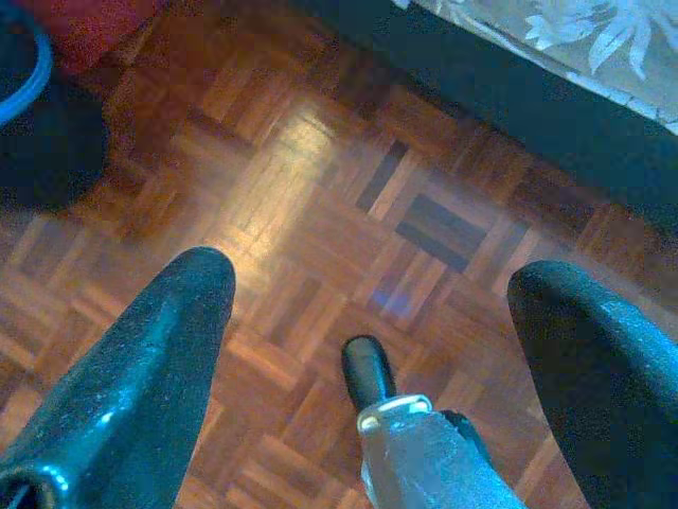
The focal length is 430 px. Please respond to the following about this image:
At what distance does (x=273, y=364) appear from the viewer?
0.677 metres

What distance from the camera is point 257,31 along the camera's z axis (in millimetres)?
686

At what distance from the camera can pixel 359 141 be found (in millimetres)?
677

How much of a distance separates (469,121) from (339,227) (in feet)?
0.861

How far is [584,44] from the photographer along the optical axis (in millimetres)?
396

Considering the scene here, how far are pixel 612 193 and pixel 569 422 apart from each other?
0.682 meters

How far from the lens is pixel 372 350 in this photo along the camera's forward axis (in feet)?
2.128

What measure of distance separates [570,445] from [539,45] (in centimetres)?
44.6

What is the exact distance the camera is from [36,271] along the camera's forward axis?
27.53 inches

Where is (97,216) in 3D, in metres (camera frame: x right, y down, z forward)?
(-0.397, -0.059, 0.694)

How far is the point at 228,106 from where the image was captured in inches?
27.08

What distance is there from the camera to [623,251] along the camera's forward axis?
2.170 ft

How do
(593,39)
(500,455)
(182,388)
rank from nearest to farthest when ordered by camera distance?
(182,388) < (593,39) < (500,455)

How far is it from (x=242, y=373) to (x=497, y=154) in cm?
53.2

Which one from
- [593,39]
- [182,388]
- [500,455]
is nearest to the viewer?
[182,388]

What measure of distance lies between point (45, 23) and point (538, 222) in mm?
743

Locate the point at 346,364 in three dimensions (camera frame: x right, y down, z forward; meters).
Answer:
(0.009, 0.170, 0.652)

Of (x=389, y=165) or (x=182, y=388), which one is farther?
(x=389, y=165)

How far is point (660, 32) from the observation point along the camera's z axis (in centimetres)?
34.8

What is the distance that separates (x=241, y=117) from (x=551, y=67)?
454 millimetres

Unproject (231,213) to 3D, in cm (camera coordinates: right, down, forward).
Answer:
(-17.5, -6.2, 68.4)

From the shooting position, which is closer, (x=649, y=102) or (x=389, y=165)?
(x=649, y=102)
